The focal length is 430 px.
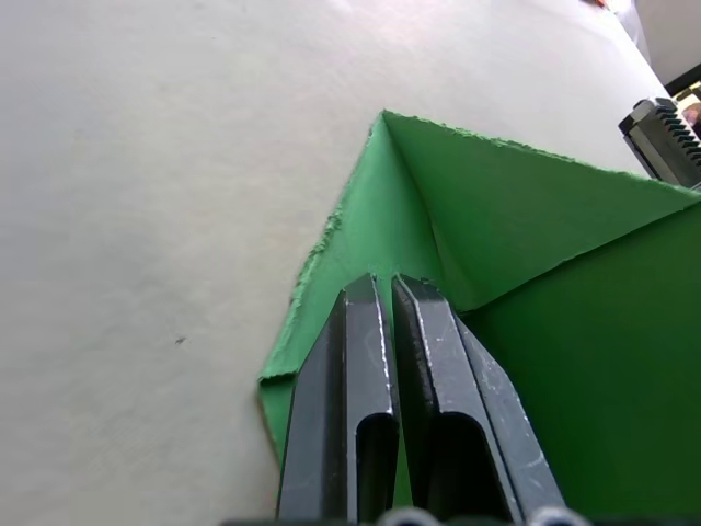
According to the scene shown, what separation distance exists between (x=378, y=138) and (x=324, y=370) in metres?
0.08

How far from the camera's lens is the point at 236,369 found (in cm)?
8.7

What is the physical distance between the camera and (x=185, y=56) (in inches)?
4.59

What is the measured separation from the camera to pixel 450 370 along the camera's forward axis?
64 mm

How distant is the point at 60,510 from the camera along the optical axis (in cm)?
6.6

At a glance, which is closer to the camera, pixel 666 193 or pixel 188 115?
pixel 666 193

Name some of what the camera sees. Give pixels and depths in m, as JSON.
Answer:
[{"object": "paper", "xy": [460, 209], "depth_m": 0.121}]

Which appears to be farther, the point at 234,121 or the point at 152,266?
the point at 234,121

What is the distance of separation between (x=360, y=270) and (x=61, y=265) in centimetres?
6.1

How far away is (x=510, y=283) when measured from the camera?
113mm

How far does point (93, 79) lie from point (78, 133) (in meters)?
0.02

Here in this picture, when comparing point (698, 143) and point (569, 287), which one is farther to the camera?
point (698, 143)

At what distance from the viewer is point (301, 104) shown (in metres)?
0.13

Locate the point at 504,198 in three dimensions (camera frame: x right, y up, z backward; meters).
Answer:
(0.038, 0.015, -0.105)

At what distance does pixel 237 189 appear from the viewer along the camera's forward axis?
0.11m

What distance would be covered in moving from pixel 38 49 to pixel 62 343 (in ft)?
0.22

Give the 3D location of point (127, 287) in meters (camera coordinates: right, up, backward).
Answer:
(-0.043, -0.005, -0.084)

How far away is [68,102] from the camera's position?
93 mm
